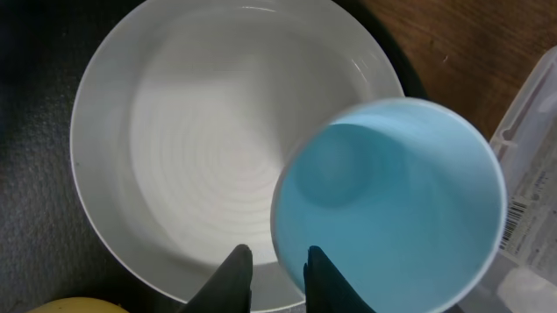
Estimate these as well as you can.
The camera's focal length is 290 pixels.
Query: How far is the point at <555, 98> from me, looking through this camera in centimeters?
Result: about 16.4 centimeters
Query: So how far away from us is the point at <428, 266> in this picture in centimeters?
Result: about 10.7 centimeters
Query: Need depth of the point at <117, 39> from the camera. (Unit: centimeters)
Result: about 14.8 centimeters
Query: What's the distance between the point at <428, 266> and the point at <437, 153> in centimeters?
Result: about 4.2 centimeters
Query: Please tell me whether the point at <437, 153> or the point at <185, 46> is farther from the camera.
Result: the point at <185, 46>
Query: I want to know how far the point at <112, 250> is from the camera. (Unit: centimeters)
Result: about 16.0 centimeters
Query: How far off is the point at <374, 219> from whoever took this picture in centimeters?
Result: about 14.3 centimeters
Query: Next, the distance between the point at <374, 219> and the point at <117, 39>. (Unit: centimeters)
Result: about 16.3 centimeters
